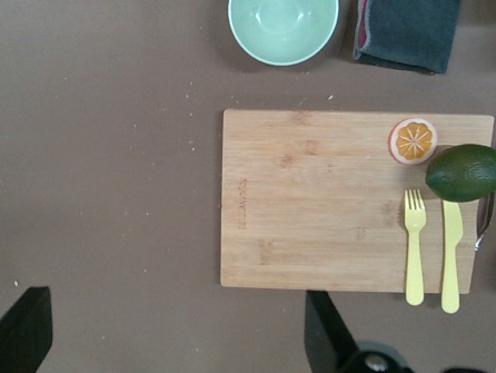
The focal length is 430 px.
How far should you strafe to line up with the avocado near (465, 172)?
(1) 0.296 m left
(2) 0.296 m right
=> (2) 0.296 m right
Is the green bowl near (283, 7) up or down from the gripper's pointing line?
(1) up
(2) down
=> (1) up
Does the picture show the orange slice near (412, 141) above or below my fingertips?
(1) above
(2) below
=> (1) above
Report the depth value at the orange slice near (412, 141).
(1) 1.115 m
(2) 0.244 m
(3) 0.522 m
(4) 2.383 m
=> (3) 0.522 m
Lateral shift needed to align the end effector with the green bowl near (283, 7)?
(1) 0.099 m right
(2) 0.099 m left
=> (1) 0.099 m right
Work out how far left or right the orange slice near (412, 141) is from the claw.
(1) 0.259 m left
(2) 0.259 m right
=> (2) 0.259 m right
